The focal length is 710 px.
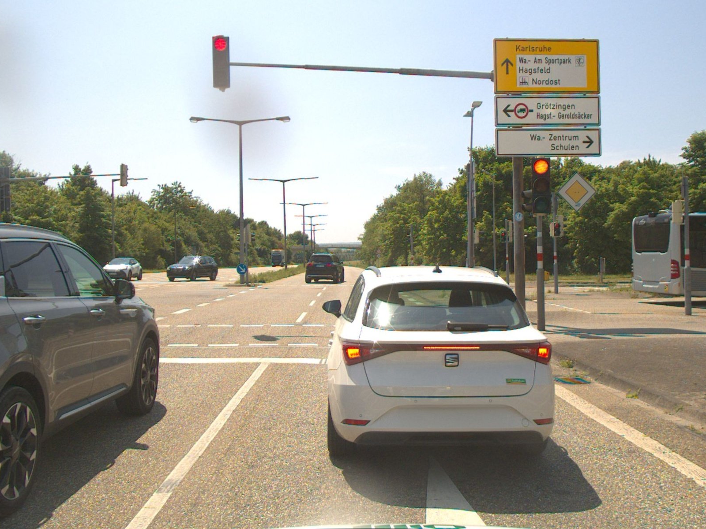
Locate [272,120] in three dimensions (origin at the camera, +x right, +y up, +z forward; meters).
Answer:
(-4.59, 7.82, 40.61)

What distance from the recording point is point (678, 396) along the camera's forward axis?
719 cm

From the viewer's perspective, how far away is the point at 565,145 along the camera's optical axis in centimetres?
1691

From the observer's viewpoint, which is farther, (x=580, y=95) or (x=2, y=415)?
(x=580, y=95)

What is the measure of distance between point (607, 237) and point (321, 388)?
169ft

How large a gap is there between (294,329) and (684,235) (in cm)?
1627

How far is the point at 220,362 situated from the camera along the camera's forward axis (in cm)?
1073

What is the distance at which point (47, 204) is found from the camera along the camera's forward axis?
63.4 meters

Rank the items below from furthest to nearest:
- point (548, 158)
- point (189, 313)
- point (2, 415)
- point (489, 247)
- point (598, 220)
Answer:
1. point (489, 247)
2. point (598, 220)
3. point (189, 313)
4. point (548, 158)
5. point (2, 415)

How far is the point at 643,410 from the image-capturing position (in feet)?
23.0

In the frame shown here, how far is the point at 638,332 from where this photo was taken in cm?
1405

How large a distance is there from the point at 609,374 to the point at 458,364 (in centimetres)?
493

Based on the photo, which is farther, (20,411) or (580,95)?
(580,95)

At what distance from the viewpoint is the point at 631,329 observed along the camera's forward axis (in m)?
14.6

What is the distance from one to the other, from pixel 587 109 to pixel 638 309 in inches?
259

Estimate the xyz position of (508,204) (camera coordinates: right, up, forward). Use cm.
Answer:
(1289, 473, 5890)

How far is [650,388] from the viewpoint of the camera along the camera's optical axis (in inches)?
305

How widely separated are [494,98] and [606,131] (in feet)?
9.11

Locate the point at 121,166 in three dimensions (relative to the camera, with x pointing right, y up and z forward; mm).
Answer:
(-12908, 5213, 40079)

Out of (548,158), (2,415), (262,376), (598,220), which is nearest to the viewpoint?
(2,415)

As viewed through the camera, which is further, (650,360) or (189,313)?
(189,313)

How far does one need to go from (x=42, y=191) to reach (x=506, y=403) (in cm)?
6620

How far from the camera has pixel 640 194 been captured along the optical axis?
149ft
